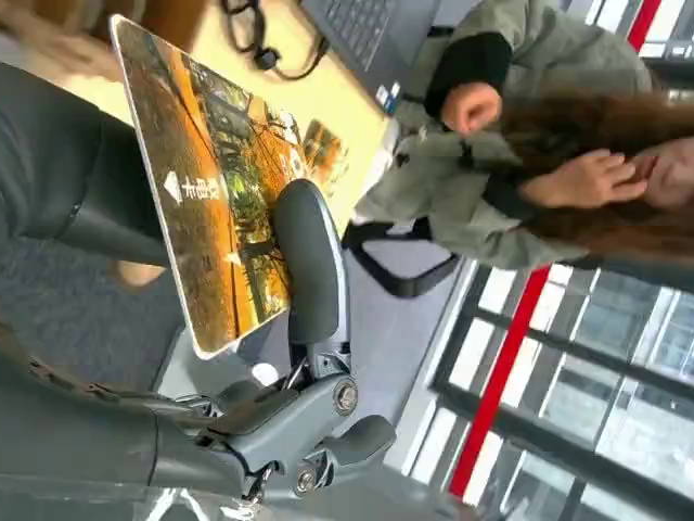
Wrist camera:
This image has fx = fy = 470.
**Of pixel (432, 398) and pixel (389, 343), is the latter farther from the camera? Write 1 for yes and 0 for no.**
0

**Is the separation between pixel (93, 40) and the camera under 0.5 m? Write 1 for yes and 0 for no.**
1

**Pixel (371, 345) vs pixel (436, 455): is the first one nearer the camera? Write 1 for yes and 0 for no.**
1

